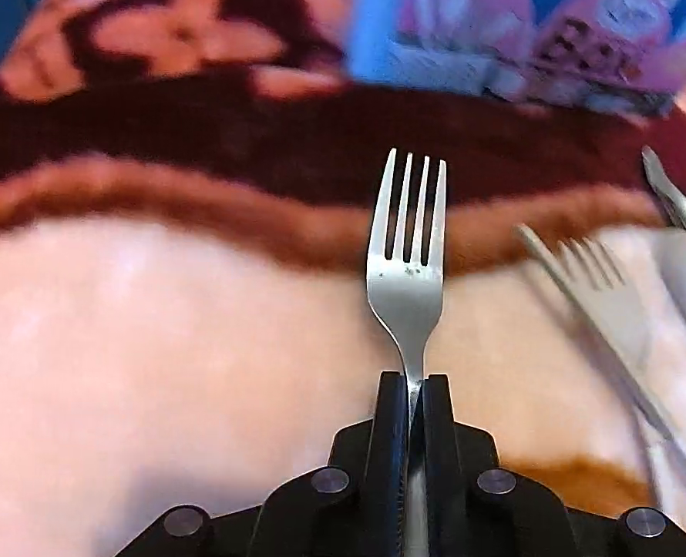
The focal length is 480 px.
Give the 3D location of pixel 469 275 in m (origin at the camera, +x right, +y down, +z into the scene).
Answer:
(0.041, -0.001, 0.152)

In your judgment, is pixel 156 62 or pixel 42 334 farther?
pixel 156 62

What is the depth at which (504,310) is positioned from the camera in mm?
147

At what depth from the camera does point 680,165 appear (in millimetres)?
190

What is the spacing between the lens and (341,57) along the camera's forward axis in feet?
0.698

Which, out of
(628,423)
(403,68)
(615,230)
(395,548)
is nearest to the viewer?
(395,548)

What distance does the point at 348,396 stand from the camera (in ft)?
0.435

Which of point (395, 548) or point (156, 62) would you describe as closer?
point (395, 548)

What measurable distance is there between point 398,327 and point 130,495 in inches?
3.58

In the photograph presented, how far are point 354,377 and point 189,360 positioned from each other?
4.8 cm

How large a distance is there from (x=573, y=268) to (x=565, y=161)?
5.5 cm

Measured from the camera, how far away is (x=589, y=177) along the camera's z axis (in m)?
0.177

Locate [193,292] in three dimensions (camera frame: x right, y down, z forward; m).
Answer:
(-0.046, 0.004, 0.142)

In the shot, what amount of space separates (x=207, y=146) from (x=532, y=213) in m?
0.123

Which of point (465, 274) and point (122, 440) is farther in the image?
point (465, 274)

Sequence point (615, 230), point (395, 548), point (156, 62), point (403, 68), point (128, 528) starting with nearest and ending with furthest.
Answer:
1. point (395, 548)
2. point (128, 528)
3. point (615, 230)
4. point (403, 68)
5. point (156, 62)

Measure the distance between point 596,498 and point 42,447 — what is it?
0.170m

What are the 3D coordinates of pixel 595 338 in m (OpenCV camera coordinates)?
(0.084, 0.021, 0.143)

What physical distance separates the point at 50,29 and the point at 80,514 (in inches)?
9.40

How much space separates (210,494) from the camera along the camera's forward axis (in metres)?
0.118

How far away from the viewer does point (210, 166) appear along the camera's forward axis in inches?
6.41

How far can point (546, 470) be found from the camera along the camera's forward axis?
125 mm

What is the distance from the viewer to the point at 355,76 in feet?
0.647
